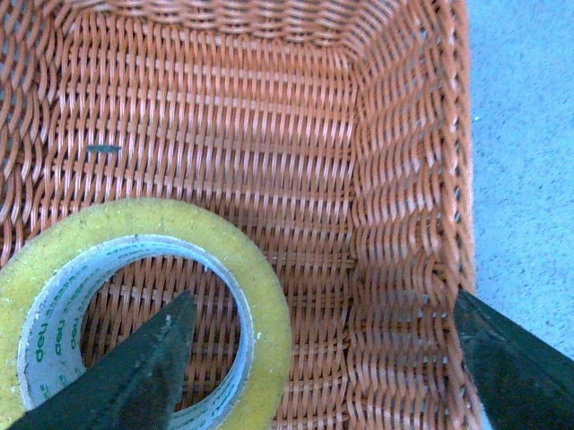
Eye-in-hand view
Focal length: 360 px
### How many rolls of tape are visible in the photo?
One roll.

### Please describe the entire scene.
A brown woven basket occupies most of the view and holds a roll of yellowish tape with a pale core printed with green lettering. A small dark green mark or piece lies on the woven bottom beyond the roll. Two dark gripper fingers extend into view from below, and a blue-grey surface is visible to the right of the basket.

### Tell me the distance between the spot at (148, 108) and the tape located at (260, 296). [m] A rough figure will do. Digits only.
0.13

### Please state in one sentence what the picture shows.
The picture shows a roll of yellowish tape lying in a brown woven basket, with the dark tips of a gripper visible at the bottom of the view.

